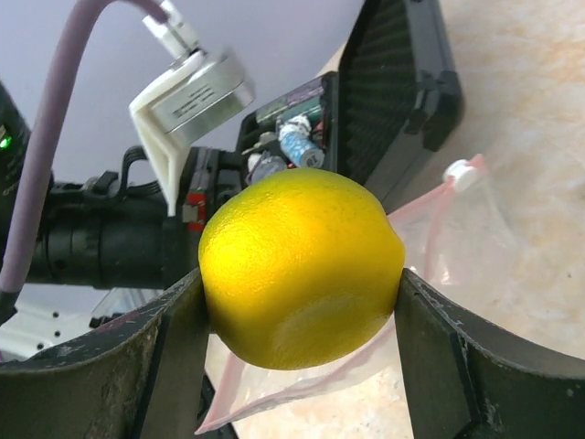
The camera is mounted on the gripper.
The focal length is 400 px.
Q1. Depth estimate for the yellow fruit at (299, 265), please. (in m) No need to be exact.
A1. 0.12

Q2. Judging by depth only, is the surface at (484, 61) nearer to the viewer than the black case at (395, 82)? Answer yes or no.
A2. no

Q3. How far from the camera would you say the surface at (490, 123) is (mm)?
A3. 477

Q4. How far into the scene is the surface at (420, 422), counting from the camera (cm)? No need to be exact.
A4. 11

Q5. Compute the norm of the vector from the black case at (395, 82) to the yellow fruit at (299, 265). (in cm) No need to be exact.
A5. 37

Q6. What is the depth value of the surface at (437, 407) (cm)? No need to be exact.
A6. 9

